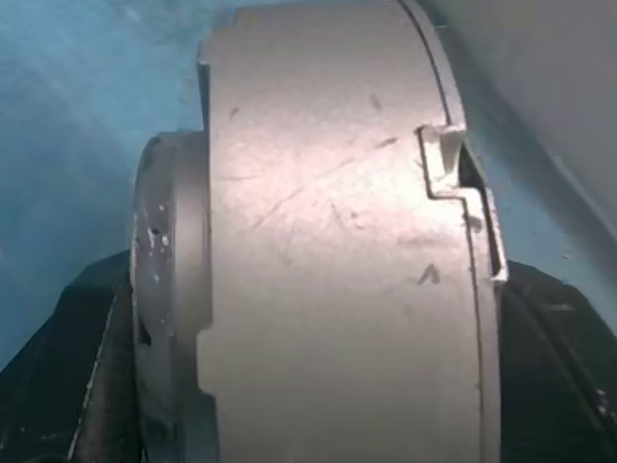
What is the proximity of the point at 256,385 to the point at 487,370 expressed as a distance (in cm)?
2.4

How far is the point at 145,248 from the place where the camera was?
77mm

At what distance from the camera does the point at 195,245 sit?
0.239 ft

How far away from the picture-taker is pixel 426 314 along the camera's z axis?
0.223 feet

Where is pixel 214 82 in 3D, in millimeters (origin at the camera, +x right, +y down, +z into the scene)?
(-12, -18, 77)

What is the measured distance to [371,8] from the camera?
0.294 feet

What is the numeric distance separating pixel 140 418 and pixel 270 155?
37mm

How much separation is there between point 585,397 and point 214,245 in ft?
0.136

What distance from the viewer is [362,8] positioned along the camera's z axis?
0.294 ft

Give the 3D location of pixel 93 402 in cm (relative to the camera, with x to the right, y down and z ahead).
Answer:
(-2.3, 1.8, 6.6)

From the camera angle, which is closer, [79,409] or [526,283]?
[79,409]

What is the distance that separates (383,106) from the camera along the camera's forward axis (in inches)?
3.00

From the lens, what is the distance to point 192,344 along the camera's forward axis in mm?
71

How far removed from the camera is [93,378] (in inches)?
2.63

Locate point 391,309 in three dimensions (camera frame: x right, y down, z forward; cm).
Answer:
(0.9, 0.8, 6.7)

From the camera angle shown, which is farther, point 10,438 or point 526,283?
point 526,283

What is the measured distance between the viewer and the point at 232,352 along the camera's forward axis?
0.065 meters

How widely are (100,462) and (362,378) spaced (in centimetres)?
3.0
